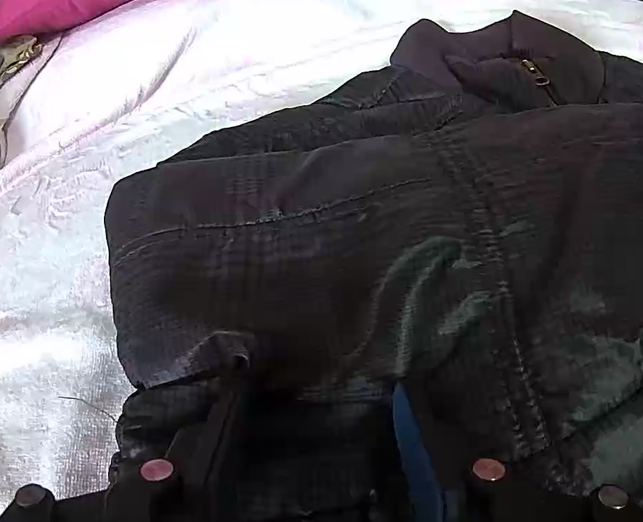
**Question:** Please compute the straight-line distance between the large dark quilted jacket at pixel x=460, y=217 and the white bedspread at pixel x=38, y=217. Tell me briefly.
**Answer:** Approximately 313 millimeters.

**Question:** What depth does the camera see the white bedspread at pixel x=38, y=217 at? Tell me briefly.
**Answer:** Roughly 291 millimeters from the viewpoint.

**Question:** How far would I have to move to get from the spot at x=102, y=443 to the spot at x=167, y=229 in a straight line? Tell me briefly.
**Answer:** 95 millimeters

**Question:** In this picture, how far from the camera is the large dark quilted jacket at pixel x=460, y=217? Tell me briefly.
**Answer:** Roughly 137 millimeters.

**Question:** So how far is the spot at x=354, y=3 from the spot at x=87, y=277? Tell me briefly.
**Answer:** Best guess: 390 millimeters.

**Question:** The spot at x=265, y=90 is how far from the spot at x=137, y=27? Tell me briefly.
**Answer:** 206 millimeters

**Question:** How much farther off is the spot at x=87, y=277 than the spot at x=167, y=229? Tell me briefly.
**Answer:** Looks like 60 millimeters.

